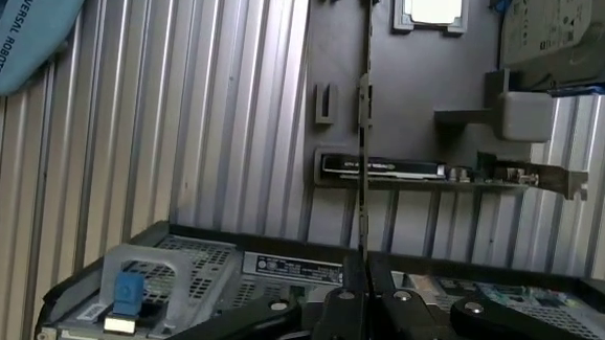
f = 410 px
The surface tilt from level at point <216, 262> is 90 deg.
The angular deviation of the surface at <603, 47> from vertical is 4 deg.
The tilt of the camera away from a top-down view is 6 deg.
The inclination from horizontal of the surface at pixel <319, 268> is 10 deg.
